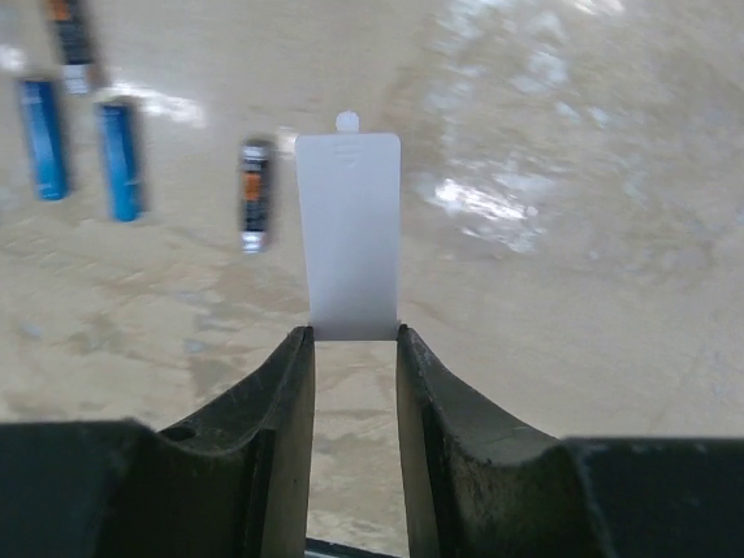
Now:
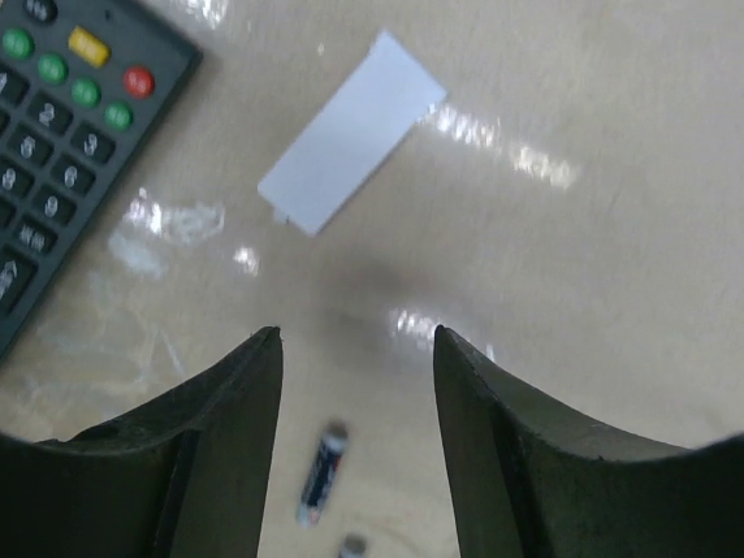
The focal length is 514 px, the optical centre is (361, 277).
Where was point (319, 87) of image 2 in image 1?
out of view
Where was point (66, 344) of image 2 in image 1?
out of view
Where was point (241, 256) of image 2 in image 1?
out of view
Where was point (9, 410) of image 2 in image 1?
out of view
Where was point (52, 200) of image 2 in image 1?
out of view
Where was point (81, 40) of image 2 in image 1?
out of view
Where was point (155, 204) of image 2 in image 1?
out of view
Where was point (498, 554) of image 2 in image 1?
on the gripper
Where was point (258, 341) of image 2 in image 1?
on the gripper
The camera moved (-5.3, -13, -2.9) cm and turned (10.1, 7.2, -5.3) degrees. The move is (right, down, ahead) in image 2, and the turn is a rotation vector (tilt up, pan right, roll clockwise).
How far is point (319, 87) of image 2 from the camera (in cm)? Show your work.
Match in image 1: out of view, so can't triangulate
Depth by eye ~ 15.3 cm
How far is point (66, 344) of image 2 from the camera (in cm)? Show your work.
Match in image 1: out of view, so can't triangulate
Depth by eye ~ 17.9 cm
